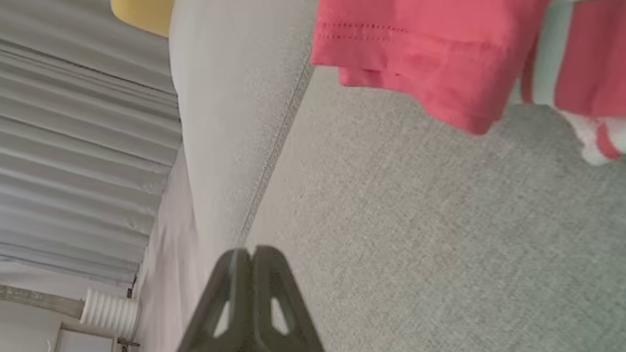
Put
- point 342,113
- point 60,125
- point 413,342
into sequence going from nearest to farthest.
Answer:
point 413,342 → point 342,113 → point 60,125

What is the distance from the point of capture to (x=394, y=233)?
0.231 meters

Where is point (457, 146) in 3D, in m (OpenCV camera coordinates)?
(0.053, -0.011, 0.215)

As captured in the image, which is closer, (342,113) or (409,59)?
(409,59)

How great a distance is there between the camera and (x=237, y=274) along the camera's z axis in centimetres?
9.1

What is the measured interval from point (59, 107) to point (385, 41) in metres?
3.861

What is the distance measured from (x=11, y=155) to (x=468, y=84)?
13.502 ft

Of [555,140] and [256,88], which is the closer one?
[555,140]

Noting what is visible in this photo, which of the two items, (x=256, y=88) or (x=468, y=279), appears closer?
(x=468, y=279)

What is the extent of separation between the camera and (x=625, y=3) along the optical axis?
0.474 feet

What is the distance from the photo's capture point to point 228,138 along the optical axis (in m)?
0.690

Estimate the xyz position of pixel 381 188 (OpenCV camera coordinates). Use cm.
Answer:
(3.0, 0.6, 25.1)

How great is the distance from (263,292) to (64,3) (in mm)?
3831

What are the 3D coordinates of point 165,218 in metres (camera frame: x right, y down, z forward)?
(-0.994, 0.286, 3.594)

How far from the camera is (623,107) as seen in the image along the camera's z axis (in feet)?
0.470

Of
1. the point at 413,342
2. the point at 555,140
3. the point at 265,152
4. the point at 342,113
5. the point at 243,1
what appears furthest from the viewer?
the point at 243,1

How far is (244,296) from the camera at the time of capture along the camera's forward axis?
0.086 m

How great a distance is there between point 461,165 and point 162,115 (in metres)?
3.802

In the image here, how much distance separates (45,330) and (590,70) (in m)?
3.821

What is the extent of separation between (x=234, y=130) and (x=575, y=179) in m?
0.537

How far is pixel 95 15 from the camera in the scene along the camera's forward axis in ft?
11.391

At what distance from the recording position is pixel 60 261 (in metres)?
4.036

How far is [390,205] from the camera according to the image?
24.0 centimetres
